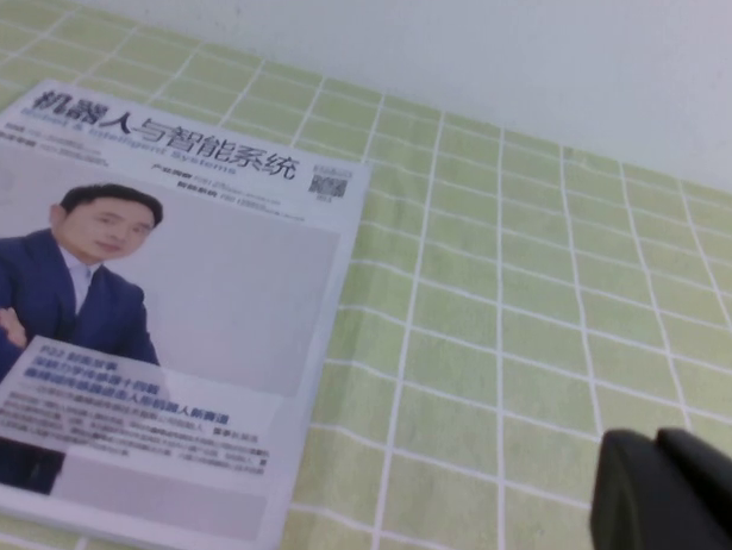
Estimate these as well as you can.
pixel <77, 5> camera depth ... 0.559 metres
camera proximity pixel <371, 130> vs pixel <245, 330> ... pixel <245, 330>
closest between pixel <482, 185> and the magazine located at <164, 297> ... the magazine located at <164, 297>
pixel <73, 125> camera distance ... 0.425 metres
